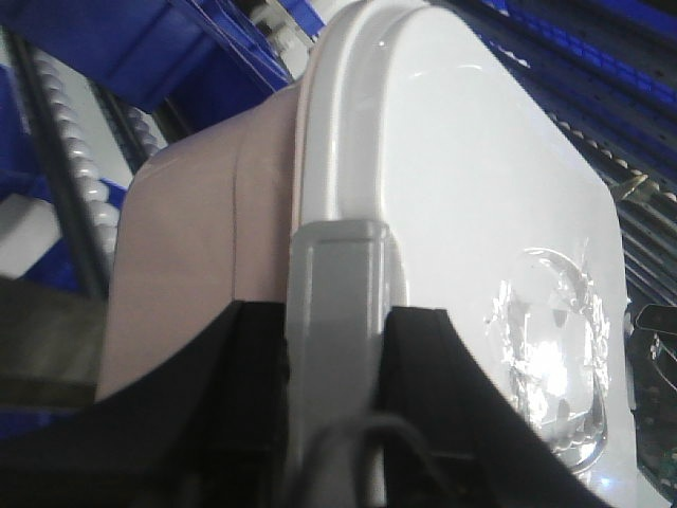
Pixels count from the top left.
How far from the camera would you say pixel (x=134, y=72) is (mm)? No need to be exact. Return JSON.
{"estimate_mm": 700}
Determine whether the grey lid clip at (x=339, y=266) is located at a distance greater than 70 mm from the camera. Return JSON.
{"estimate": true}
How much distance lies between pixel (x=134, y=72) and the grey lid clip at (x=339, y=266), point to point (mm)? No need to be exact. Return JSON.
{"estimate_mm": 680}
I wonder if pixel (x=292, y=112) is further away from the camera than pixel (x=287, y=315). Return JSON.
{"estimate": true}
In terms of depth, which comes first from the camera: pixel (x=416, y=351) or pixel (x=565, y=482)? Return JSON.
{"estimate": "pixel (x=565, y=482)"}
